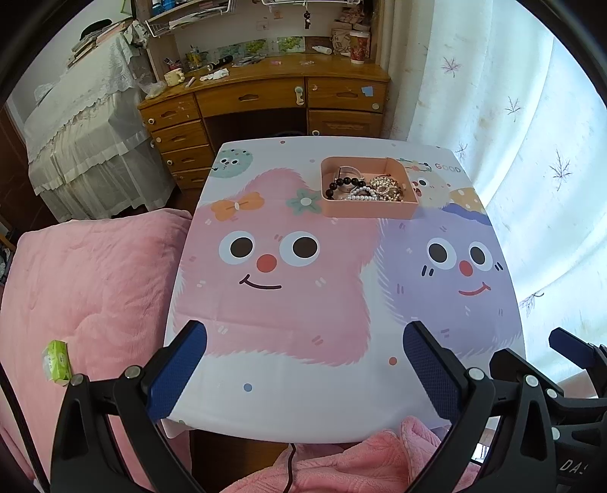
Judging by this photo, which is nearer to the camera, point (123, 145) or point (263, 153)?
point (263, 153)

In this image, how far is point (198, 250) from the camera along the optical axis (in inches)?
16.13

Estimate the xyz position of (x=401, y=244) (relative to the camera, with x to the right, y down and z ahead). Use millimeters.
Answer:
(179, -23, 394)

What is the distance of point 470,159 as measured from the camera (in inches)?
17.81

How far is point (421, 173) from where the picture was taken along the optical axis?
1.593 ft

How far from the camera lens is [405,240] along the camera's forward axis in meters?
0.398

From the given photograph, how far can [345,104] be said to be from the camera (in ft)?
2.730

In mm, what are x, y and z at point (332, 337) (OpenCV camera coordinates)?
(45, 118, 326)

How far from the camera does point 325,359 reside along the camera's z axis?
311 millimetres

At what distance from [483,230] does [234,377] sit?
56.5cm

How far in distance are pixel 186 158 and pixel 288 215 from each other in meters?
1.021

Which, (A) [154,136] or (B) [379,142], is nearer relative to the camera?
(B) [379,142]

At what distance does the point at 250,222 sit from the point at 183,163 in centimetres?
101.7

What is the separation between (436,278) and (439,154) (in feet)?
1.312

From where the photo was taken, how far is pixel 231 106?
852mm

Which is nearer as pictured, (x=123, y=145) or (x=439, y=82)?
(x=439, y=82)

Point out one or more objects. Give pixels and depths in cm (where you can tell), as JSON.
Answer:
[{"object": "white pearl strand", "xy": [360, 195]}, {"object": "cartoon-print table", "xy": [304, 394], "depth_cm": 28.7}, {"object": "pink quilted bed", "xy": [87, 288]}, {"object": "wooden desk", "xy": [266, 95], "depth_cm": 80.8}, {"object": "green packet", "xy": [57, 360]}, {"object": "black bead bracelet", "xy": [343, 181]}]

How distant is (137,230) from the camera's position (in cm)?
60.2
